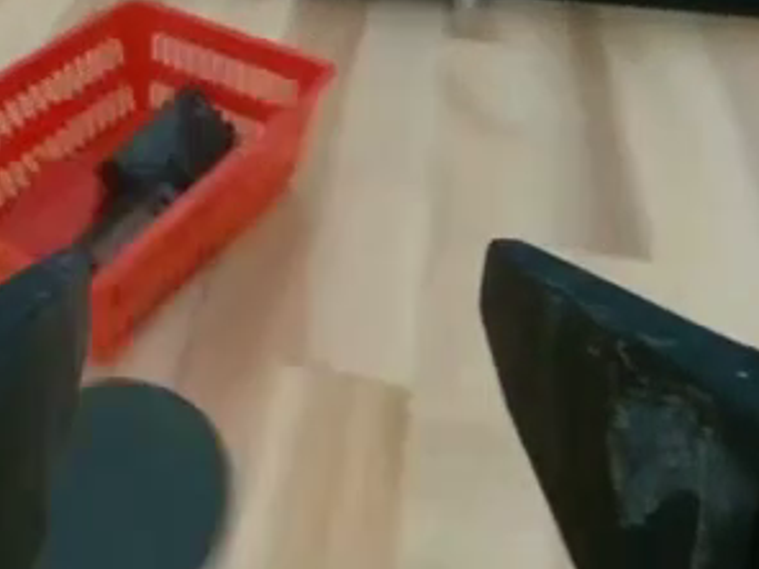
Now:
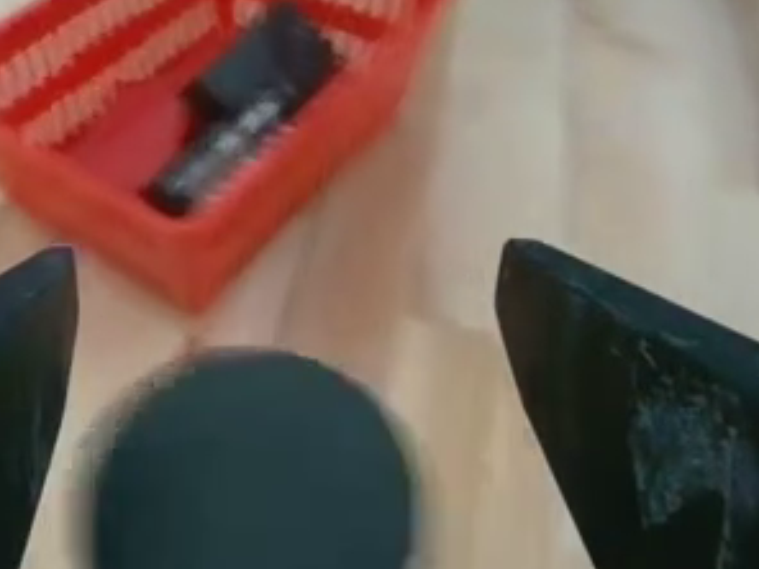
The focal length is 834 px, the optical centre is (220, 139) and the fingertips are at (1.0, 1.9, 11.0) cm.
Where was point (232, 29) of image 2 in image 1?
[146, 111]
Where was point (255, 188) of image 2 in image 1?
[158, 250]
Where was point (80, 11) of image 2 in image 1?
[12, 96]
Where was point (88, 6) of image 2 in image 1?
[19, 92]
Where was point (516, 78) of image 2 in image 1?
[394, 152]
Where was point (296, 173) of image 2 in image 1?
[195, 237]
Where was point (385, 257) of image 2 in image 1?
[269, 309]
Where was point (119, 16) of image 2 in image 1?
[45, 101]
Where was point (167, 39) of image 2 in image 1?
[87, 122]
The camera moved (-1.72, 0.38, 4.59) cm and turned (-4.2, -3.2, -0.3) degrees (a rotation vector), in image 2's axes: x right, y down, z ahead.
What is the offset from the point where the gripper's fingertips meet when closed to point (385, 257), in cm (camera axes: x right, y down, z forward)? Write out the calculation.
Match in image 1: (269, 309)
Lens distortion: small
Corrected for the turn = (269, 309) rotated by (4.2, 3.2, 0.3) degrees = (314, 247)
Parallax in x = 314 − 385 = -71 px
Pixels from centre = 314 − 220 = 94 px
Depth = (focal length × move right − pixels from centre × move ahead) / parallax = (834 × (-1.72) − 94 × 4.59) / (-71) = (-1434.48 − 431.46) / (-71) = -1865.94 / (-71) = 26.3 cm
Right of the camera = (x − centre x) × depth / focal length = (385 − 220) × 26.3 / 834 = 5.2 cm
Down from the camera = (y − centre y) × depth / focal length = (257 − 139) × 26.3 / 834 = 3.7 cm
From the fingertips = (right, down, depth) − fingertips = (5.2, 3.7, 26.3) − (1.0, 1.9, 11.0) = (4.2, 1.8, 15.3) cm
If I closed now, would that point be between the fingertips? no
